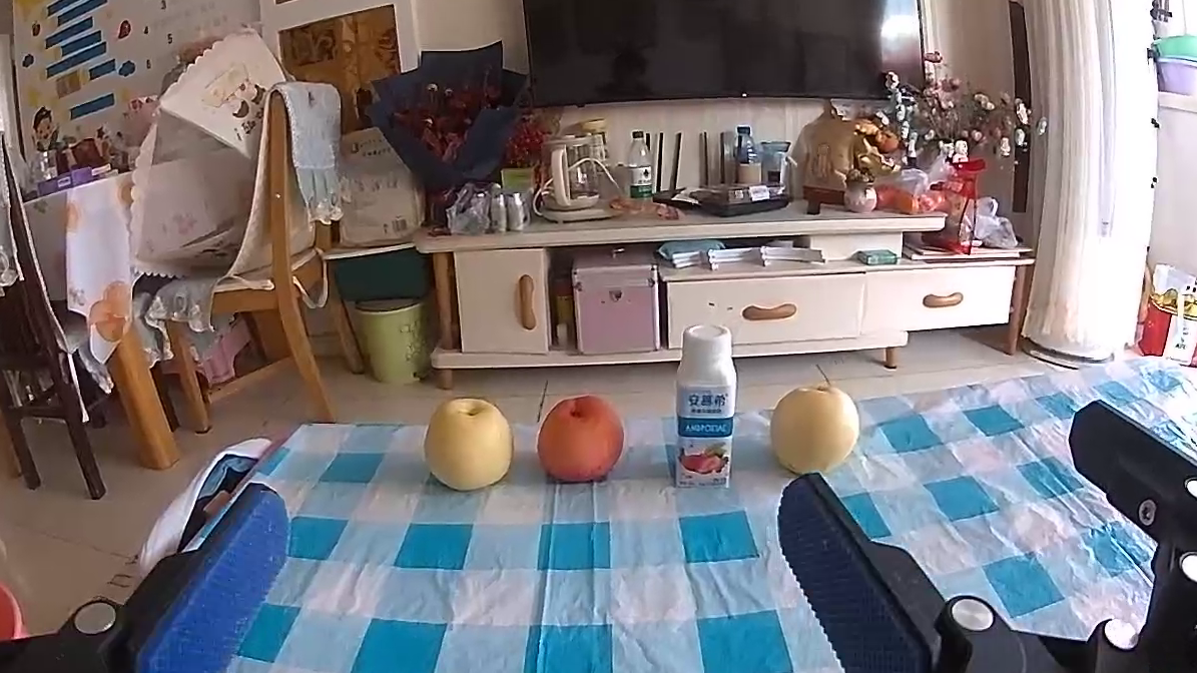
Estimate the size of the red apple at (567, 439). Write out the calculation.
True span: about 7.4 cm
Edges: (537, 439), (623, 439)
Apparent span = 623 - 537 = 86 px
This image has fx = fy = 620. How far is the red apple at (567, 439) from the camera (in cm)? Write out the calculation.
Distance from the camera = focal length * true span / apparent span = 620 * 7.4 / 86 = 53.3 cm
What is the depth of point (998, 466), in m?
0.436
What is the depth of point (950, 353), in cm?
157.8
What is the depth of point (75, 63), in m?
1.893
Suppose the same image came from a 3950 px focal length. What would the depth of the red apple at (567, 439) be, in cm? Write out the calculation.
Distance from the camera = focal length * true span / apparent span = 3950 * 7.4 / 86 = 339.9 cm
